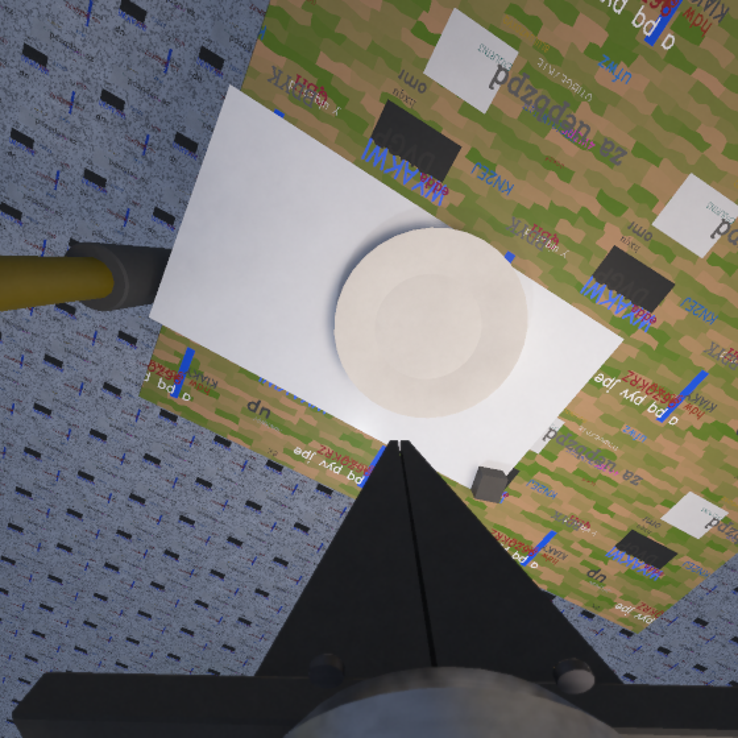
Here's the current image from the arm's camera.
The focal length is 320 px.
I need to know: is point (19, 202) over 200 centimetres from the camera? Reply YES or NO. NO.
please estimate depth for the block near (489, 484)
Reply in plain English. Depth: 49.4 centimetres.
Guess how far the plate near (431, 323) is from the lens. Reply in plain English. Somewhere near 44.0 centimetres.
point (554, 125) or point (554, 488) nearer to camera
Reply in plain English. Point (554, 125) is closest.
Along the viewing direction, how far away is point (280, 519)? Reply in plain English. Close to 160.2 centimetres.
What's the distance to point (576, 299) from the camera position? Reply in plain English. Point (576, 299) sits about 42.7 centimetres away.
